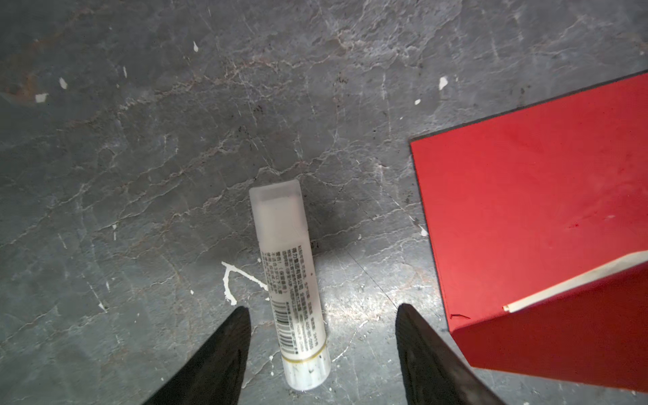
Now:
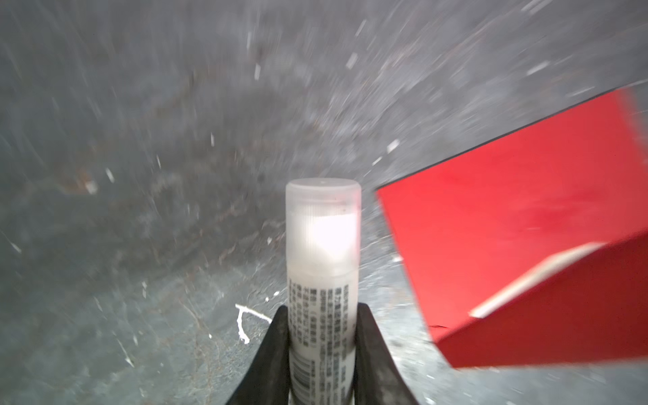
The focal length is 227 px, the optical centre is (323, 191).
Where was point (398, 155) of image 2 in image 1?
[448, 97]
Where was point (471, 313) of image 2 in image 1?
[506, 307]
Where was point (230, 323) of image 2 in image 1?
[214, 281]
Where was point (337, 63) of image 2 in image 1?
out of view
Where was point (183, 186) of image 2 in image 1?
[158, 108]
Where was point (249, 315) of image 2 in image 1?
[237, 275]
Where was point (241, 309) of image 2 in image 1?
[228, 267]
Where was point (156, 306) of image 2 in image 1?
[129, 252]
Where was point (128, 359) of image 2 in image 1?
[100, 304]
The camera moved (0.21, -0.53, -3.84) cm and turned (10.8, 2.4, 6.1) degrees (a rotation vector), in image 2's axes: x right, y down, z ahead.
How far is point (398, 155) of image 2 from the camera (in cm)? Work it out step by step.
In image 1: (448, 97)
Lens distortion: small
With the camera's turn undone = (448, 97) rotated by (-10.8, -2.4, -6.1) degrees = (421, 134)
Shift in x = 421 - 398 = 23 px
Pixels from centre = 421 - 323 = 98 px
Depth = (focal length * move right - pixels from centre * move ahead) / shift = (227 * 0.21 - 98 * (-3.84)) / 23 = (47.67 - (-376.32)) / 23 = 423.99 / 23 = 18.4 cm
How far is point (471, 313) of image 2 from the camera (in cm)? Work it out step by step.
In image 1: (506, 307)
Lens distortion: small, but non-square pixels can throw off triangulation
Estimated depth: about 16.6 cm
